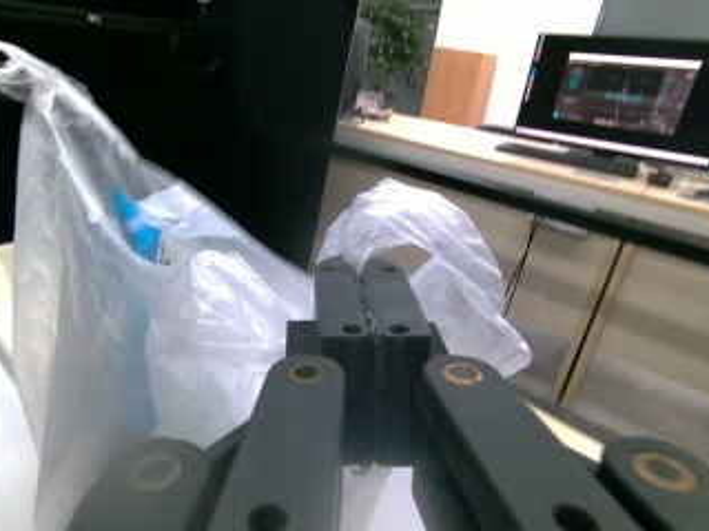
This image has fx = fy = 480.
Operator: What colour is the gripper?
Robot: The gripper is dark grey.
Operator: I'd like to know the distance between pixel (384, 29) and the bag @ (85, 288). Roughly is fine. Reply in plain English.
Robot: Taking depth into account, pixel (384, 29) and the bag @ (85, 288) are 178 inches apart.
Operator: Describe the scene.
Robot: A dark gripper with its fingers closed is in front of a translucent plastic bag, seen from close up. Behind it are a long desk with a monitor and keyboard, and a leafy plant further back. A large black surface fills the upper left.
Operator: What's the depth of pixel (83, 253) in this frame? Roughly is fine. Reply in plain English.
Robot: From the lens, pixel (83, 253) is about 6 inches away.
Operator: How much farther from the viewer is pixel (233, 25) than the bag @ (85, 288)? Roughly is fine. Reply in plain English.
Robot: Pixel (233, 25) sits deeper in the scene than the bag @ (85, 288), by 56 inches.
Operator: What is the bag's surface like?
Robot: Crinkled and translucent
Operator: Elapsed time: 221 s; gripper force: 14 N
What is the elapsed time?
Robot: 221 s
